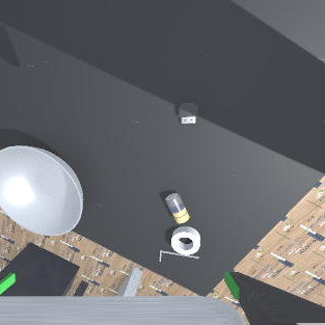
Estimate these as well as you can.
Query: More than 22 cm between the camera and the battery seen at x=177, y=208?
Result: Yes
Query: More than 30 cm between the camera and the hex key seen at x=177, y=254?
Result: Yes
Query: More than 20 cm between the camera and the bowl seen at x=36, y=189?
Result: Yes
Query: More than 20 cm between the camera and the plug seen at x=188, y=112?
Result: Yes
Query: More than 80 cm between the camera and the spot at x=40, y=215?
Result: No
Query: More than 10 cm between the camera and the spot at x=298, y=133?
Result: Yes
